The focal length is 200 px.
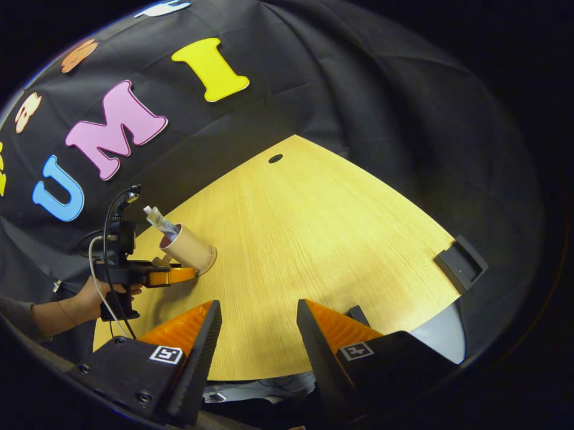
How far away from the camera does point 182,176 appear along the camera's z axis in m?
0.631

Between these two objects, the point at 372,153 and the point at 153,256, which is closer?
the point at 153,256

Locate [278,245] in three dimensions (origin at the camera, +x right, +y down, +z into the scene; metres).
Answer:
(-0.014, 0.060, 0.335)

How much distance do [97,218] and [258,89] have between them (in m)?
0.895

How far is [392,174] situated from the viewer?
0.604 meters

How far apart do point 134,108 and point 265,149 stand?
51.7 cm

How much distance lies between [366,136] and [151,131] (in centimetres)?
70.7

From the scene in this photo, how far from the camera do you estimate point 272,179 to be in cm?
51.1

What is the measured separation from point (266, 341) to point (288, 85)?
2.541 feet

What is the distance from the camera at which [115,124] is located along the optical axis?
36.7 cm

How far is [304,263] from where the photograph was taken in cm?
28.3

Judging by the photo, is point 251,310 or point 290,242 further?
point 290,242

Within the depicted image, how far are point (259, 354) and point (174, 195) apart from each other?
2.319ft

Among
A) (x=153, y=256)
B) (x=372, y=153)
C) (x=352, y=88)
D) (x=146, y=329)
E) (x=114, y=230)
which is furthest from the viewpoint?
(x=372, y=153)

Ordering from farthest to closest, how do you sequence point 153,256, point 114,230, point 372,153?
1. point 372,153
2. point 153,256
3. point 114,230

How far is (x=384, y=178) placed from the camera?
630 millimetres

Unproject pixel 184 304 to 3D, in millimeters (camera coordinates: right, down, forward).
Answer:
(-202, 211, 311)

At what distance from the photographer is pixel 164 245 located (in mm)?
337

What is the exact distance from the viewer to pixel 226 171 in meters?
0.699

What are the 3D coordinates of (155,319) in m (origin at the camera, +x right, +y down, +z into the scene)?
(-0.295, 0.282, 0.307)

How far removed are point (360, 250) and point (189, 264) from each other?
0.321m

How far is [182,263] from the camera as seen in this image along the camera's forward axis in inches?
13.50
